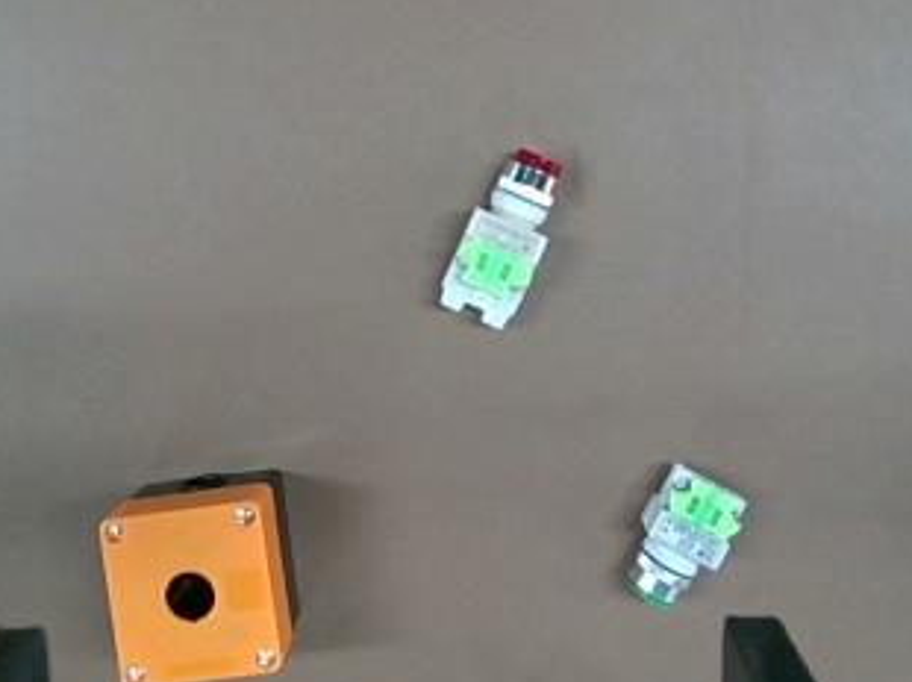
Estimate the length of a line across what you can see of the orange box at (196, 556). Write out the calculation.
True size: about 8.7 cm
Endpoints: (187, 481), (213, 679)
Size in the image = sqrt((213 - 187)^2 + (679 - 481)^2) = 200 px
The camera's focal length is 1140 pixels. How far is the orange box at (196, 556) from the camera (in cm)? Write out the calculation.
Distance from the camera = focal length * true size / size in the image = 1140 * 8.7 / 200 = 49.6 cm
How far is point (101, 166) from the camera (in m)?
0.553
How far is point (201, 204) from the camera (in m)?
0.554
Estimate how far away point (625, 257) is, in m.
0.557
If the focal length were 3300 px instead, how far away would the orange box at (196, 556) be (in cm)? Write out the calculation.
Distance from the camera = focal length * true size / size in the image = 3300 * 8.7 / 200 = 143.5 cm
